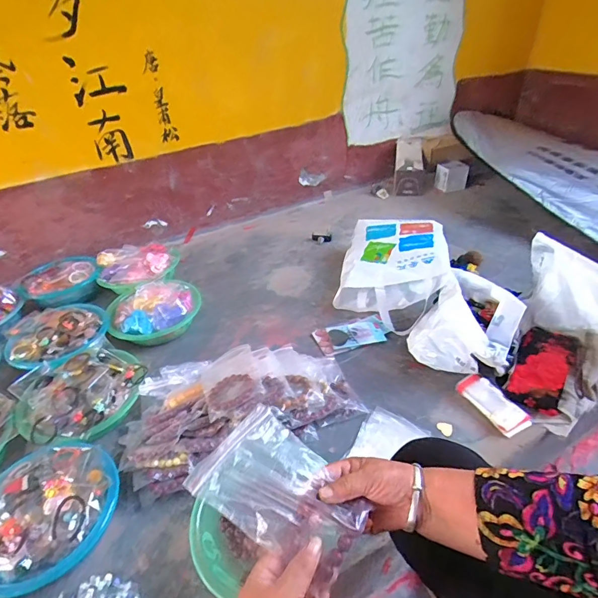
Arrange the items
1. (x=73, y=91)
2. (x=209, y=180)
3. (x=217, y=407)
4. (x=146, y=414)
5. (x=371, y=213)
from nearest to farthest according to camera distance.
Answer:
(x=217, y=407) < (x=146, y=414) < (x=73, y=91) < (x=209, y=180) < (x=371, y=213)

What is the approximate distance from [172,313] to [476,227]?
108.1 cm

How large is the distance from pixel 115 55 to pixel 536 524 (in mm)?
1414

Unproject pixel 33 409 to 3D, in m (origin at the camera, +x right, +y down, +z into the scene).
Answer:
(-0.514, 0.215, 0.774)

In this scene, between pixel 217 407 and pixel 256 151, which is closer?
pixel 217 407

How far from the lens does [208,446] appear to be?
722 mm

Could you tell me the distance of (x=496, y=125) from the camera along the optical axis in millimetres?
1645

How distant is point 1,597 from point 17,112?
1.136 meters

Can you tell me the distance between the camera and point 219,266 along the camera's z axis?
4.405ft

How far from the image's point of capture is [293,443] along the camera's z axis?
444 mm

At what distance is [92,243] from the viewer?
138.9cm

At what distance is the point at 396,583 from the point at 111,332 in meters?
0.819

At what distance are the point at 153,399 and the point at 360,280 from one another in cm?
58.1

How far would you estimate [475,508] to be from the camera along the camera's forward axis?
0.384 m

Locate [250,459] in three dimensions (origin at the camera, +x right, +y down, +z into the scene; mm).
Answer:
(-50, 166, 414)

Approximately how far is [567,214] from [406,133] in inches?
31.91

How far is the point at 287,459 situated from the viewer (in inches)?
16.90

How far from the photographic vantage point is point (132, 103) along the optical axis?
1.220 m

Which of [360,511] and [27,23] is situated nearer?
[360,511]

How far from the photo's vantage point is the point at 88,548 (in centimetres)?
61.0

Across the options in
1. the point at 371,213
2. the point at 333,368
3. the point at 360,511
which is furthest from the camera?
the point at 371,213

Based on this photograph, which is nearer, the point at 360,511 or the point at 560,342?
the point at 360,511

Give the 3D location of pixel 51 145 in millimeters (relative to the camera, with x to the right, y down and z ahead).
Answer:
(-728, -451, 1177)
